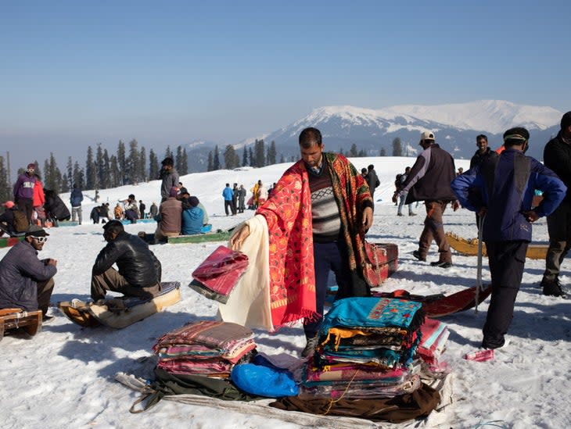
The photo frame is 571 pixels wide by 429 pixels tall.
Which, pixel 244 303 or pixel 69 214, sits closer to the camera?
pixel 244 303

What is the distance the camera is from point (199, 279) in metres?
4.55

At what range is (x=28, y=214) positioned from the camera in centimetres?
1628

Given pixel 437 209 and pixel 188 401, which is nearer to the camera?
pixel 188 401

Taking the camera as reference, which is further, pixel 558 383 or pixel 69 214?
pixel 69 214

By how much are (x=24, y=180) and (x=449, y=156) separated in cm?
1239

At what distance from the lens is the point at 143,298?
7.07 m

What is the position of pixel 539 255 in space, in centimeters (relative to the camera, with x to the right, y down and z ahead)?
(395, 63, 882)

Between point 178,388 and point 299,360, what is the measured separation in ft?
3.41

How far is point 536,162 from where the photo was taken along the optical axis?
198 inches

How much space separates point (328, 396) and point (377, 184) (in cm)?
1651

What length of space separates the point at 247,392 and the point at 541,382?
88.8 inches

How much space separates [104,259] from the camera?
22.2ft

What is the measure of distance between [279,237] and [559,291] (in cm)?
369

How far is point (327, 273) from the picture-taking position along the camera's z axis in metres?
5.01

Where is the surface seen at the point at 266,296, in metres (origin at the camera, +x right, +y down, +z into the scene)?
(-0.16, 0.70, 4.84)

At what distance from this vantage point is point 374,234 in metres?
14.5

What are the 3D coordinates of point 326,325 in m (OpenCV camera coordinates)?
(0.31, 0.85, 4.32)

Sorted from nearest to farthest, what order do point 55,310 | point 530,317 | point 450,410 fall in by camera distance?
point 450,410 → point 530,317 → point 55,310

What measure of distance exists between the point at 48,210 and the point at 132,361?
15421 mm

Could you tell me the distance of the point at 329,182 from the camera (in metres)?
4.89

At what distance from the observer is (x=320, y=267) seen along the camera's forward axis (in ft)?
16.2

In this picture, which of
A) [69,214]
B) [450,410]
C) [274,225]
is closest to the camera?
[450,410]
